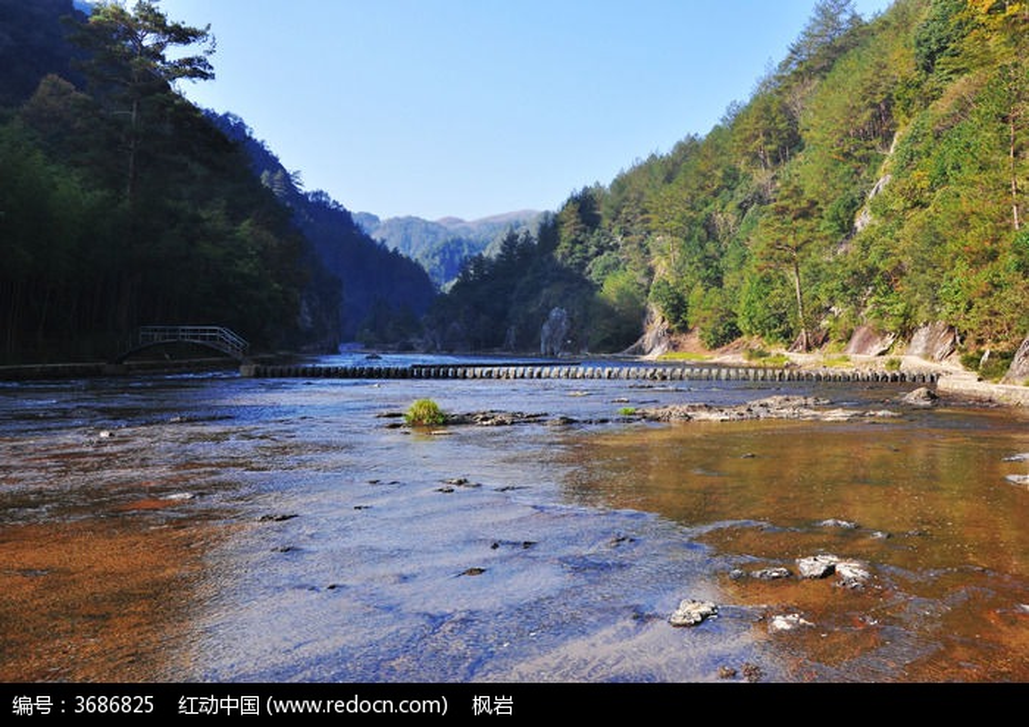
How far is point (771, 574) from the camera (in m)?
6.48
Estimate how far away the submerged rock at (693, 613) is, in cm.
541.0
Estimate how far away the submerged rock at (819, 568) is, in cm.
655.9
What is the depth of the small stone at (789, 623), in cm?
528.1
